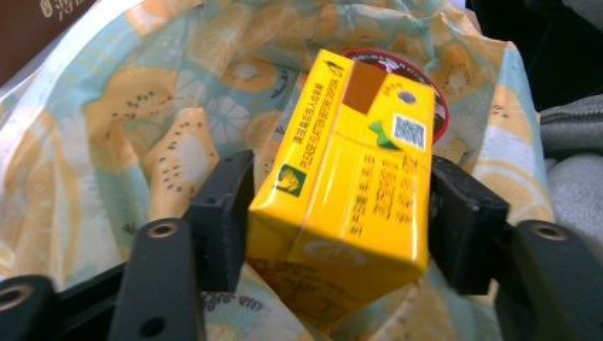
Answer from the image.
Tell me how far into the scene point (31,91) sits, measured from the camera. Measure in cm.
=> roughly 7.8cm
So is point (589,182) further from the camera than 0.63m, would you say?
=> no
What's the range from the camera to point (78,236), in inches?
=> roughly 3.1in
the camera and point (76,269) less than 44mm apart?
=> no
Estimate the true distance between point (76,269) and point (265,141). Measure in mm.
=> roughly 144mm
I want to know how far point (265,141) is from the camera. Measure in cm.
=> roughly 20.8cm
